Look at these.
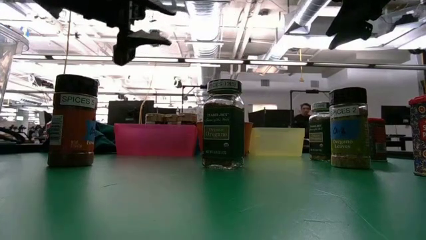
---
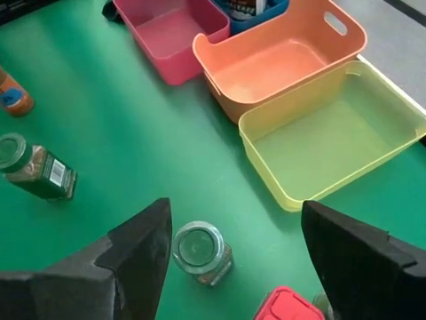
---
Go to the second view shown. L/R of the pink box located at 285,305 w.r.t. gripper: right
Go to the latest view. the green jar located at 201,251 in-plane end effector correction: left 1 inch and down 4 inches
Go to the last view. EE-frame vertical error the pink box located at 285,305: down 5 inches
